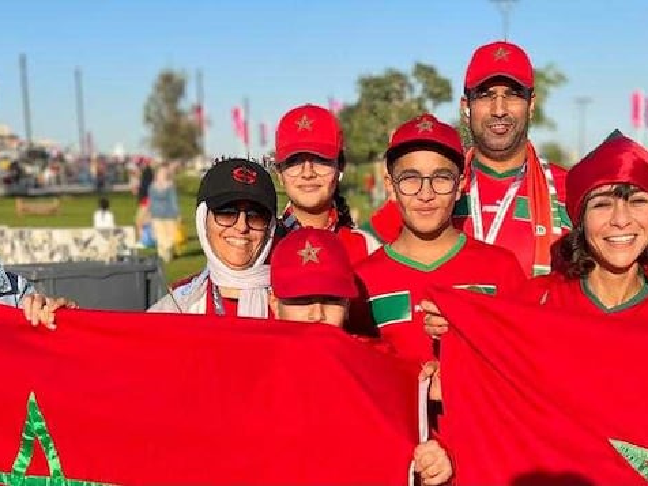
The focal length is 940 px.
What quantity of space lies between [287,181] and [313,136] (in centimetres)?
32

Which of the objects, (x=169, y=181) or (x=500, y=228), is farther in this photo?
(x=169, y=181)

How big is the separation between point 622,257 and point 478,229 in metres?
1.94

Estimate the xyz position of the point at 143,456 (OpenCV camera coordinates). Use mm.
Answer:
(-750, 891, 3989)

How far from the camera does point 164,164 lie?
2212cm

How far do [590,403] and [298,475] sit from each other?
1.18 m

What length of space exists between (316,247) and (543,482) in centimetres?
133

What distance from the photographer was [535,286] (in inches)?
157

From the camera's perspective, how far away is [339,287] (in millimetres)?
3975

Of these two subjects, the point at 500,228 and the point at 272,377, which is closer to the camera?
the point at 272,377

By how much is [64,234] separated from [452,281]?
1351 cm

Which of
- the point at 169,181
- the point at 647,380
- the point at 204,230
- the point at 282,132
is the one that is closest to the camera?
the point at 647,380

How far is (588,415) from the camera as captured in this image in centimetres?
360

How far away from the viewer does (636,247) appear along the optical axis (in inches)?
144

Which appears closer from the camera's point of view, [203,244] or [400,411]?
[400,411]

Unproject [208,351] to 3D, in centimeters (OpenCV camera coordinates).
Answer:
(-48, 45, 396)

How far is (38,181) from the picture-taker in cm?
6906

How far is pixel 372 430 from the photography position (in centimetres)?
371

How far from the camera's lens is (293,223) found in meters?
5.62

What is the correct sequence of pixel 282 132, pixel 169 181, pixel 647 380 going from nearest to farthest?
pixel 647 380, pixel 282 132, pixel 169 181

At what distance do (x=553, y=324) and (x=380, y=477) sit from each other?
900 mm

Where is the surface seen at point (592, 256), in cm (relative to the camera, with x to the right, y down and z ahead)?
(110, 6, 381)

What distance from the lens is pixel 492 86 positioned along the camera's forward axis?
5.67m
